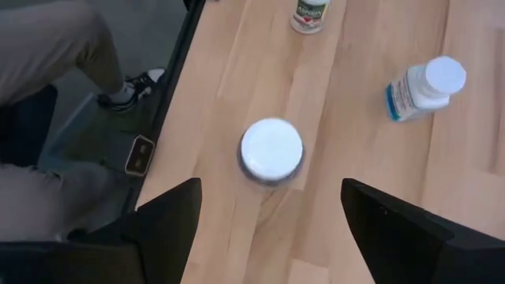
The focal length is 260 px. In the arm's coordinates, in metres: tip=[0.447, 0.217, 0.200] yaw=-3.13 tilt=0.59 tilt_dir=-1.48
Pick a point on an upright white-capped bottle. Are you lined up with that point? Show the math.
Upright white-capped bottle: pixel (271, 150)
Going straight down, the gripper lands at: (269, 198)
Error right in the picture ≈ 0.000 m
Error up in the picture ≈ 0.035 m
Picture right, in the arm's axes = (cos(yaw), sin(yaw)) = (cos(-3.13), sin(-3.13)) = (-1.000, -0.012)
Picture up, in the arm's axes = (-sin(yaw), cos(yaw)) = (0.012, -1.000)
Move = error right · picture right + error up · picture up = 0.000 · (-1.000, -0.012) + 0.035 · (0.012, -1.000) = (0.000, -0.035) m
Goal = tip + move = (0.447, 0.217) + (0.000, -0.035) = (0.447, 0.182) m
Distance to move = √(0.000² + (-0.035)²) = 0.035 m
Lined up (within 0.02 m)? 0.035 ≥ 0.02, so no
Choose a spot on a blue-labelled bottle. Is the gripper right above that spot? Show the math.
Blue-labelled bottle: pixel (417, 87)
Going straight down, the gripper lands at: (269, 198)
Error right in the picture ≈ 0.154 m
Error up in the picture ≈ 0.110 m
Picture right, in the arm's axes = (cos(yaw), sin(yaw)) = (cos(-3.13), sin(-3.13)) = (-1.000, -0.012)
Picture up, in the arm's axes = (-sin(yaw), cos(yaw)) = (0.012, -1.000)
Move = error right · picture right + error up · picture up = 0.154 · (-1.000, -0.012) + 0.110 · (0.012, -1.000) = (-0.153, -0.112) m
Goal = tip + move = (0.447, 0.217) + (-0.153, -0.112) = (0.294, 0.105) m
Distance to move = √((-0.153)² + (-0.112)²) = 0.190 m
Lined up (within 0.02 m)? 0.190 ≥ 0.02, so no
